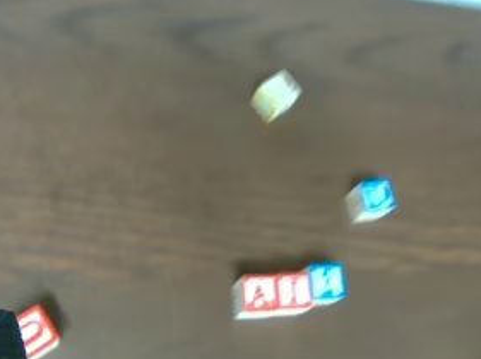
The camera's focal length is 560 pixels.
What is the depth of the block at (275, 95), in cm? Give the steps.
Actual size ≈ 4.6 cm
Opposite edges: (257, 110), (293, 81)
Size in pixels = sqrt((293 - 257)^2 + (110 - 81)^2) = 46 px
Depth = focal length * actual size / size in pixels = 560 * 4.6 / 46 = 56.0 cm
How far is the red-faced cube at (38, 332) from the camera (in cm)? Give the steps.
Actual size ≈ 3.4 cm
Opposite edges: (32, 306), (44, 352)
Size in pixels = sqrt((44 - 32)^2 + (352 - 306)^2) = 48 px
Depth = focal length * actual size / size in pixels = 560 * 3.4 / 48 = 39.7 cm
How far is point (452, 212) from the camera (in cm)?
58.9
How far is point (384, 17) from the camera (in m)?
0.681
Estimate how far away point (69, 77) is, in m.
0.521
